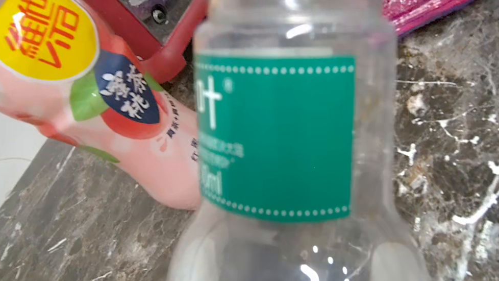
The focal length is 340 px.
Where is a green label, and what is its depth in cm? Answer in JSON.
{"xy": [275, 108], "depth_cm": 5.6}
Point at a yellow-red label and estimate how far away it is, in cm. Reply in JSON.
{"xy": [41, 31], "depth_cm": 15.9}
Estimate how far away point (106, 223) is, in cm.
32.8
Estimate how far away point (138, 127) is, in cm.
20.5
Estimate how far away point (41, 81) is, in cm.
16.3
